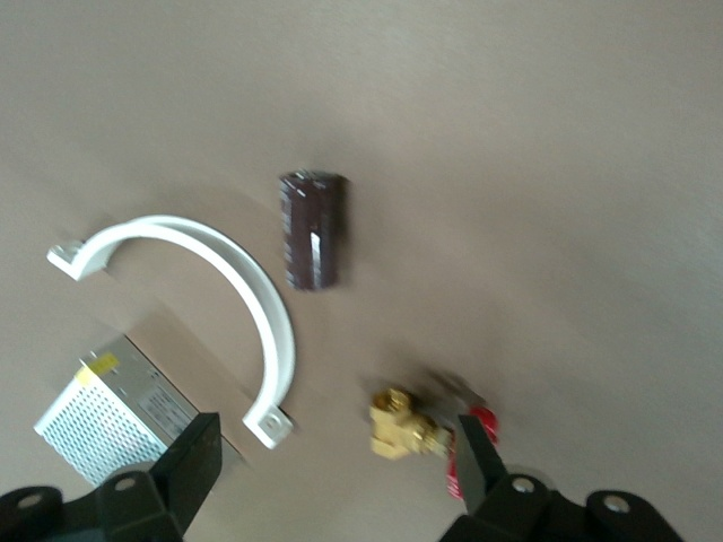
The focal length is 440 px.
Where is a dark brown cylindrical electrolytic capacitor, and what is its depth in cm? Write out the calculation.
Location: (312, 194)
Opposite edges: (312, 172), (312, 289)
Span in the image = 289 - 172 = 117 px
Physical span ~ 6.3 cm
Distance = focal length * physical span / span in the image = 440 * 6.3 / 117 = 23.7 cm
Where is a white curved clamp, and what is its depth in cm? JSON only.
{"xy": [79, 259], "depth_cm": 28.2}
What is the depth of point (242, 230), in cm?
26.9
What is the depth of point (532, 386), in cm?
25.1
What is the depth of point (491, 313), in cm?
24.3
